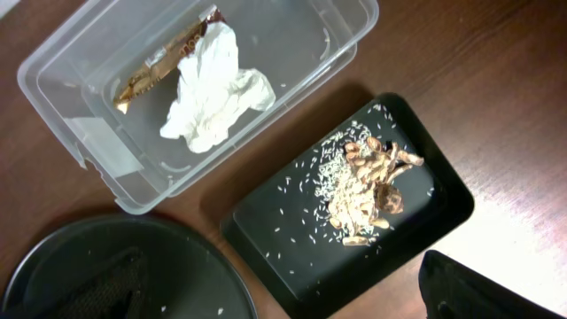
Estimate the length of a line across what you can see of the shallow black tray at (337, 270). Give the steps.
True size ≈ 28.5 cm
Opposite edges: (258, 275), (437, 147)
Size in pixels = √((437 - 258)² + (275 - 147)²) = 220 px
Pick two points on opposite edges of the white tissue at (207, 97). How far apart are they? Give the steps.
True size ≈ 9.1 cm
Opposite edges: (180, 60), (229, 127)
Size in pixels = √((229 - 180)² + (127 - 60)²) = 83 px
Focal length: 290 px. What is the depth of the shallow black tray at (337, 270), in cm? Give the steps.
Distance from the camera = focal length · true size / size in pixels = 290 · 28.5 / 220 = 37.6 cm
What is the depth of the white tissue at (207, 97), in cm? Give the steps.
Distance from the camera = focal length · true size / size in pixels = 290 · 9.1 / 83 = 31.8 cm
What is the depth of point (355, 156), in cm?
37.3
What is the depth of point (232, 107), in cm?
34.6
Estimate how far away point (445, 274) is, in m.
0.08
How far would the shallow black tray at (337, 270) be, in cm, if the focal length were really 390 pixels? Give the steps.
Distance from the camera = focal length · true size / size in pixels = 390 · 28.5 / 220 = 50.5 cm
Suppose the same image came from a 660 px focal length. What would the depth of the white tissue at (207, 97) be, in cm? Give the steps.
Distance from the camera = focal length · true size / size in pixels = 660 · 9.1 / 83 = 72.4 cm
